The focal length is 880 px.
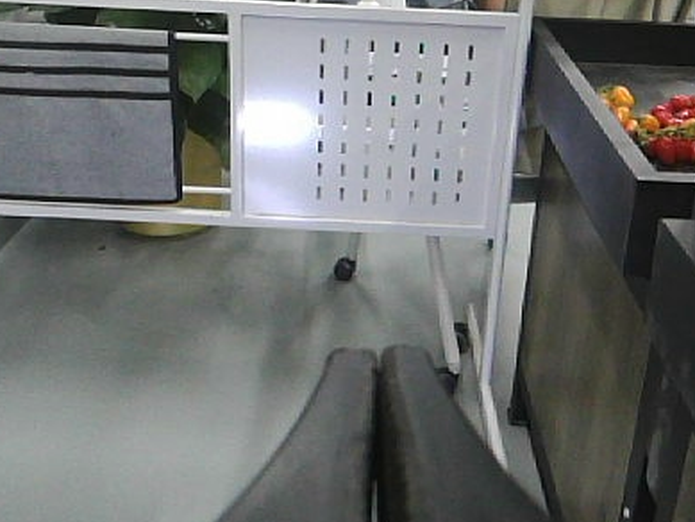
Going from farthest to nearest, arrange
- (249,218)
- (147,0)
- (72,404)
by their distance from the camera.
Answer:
(72,404)
(249,218)
(147,0)

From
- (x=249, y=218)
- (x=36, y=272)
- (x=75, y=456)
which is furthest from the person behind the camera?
(x=36, y=272)

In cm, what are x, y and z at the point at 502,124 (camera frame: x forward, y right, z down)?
(132.1, 23.4, -20.6)

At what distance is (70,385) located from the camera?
1.745 meters

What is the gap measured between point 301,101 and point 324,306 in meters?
0.755

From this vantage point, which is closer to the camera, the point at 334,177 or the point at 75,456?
the point at 334,177

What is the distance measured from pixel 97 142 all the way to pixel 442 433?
1368 millimetres

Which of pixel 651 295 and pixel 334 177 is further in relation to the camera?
pixel 334 177

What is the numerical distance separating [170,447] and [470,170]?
709mm

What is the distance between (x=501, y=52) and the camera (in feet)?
4.234

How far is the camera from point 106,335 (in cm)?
190.5

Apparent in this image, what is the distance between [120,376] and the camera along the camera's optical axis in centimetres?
176.6

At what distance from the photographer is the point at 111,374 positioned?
1774 mm

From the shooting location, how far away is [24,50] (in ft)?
4.394

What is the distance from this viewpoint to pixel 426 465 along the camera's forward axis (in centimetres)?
8.6

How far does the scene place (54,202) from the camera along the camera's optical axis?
1431mm

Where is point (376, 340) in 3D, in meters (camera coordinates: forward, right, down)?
(1.904, 0.060, 0.169)

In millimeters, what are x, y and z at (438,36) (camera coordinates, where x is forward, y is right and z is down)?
(1296, 135, -334)

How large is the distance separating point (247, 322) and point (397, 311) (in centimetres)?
34.9

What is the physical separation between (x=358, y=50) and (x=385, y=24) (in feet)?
0.193

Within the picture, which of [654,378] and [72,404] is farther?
[72,404]

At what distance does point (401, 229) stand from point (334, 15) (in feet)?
1.170

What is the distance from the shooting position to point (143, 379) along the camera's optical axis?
1763mm
